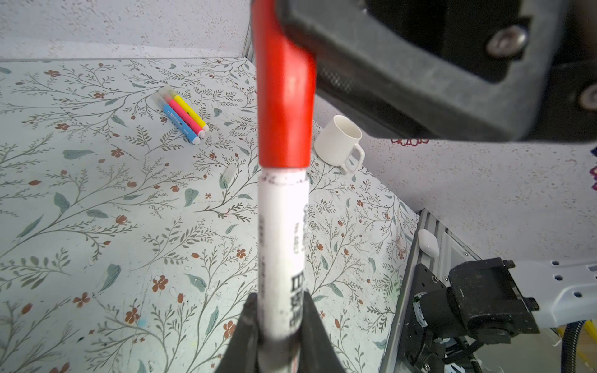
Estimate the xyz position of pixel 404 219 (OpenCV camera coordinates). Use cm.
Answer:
(31.4, 8.3, 53.0)

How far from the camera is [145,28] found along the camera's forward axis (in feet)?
1.593

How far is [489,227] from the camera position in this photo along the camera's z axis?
20.48 inches

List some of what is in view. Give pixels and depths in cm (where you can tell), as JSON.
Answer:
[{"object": "white pen", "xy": [280, 226], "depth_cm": 5.7}, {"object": "red cap", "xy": [284, 123]}, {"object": "table", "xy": [96, 210], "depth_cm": 26.4}]

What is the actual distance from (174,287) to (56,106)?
0.327 m

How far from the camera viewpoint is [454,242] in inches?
21.57

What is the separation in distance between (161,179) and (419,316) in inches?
18.50

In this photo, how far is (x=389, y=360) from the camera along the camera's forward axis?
303 millimetres

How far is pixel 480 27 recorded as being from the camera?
64mm

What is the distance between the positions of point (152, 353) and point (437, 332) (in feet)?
1.325

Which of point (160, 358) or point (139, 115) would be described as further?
point (139, 115)

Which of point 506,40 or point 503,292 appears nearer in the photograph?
point 506,40

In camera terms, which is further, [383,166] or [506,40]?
[383,166]

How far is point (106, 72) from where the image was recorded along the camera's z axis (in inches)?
16.15

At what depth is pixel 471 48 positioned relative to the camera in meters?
0.066

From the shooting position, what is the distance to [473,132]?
0.065 meters

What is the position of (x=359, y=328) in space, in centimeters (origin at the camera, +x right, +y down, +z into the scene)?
(11.8, 20.2, 31.4)

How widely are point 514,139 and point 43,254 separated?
0.368 m
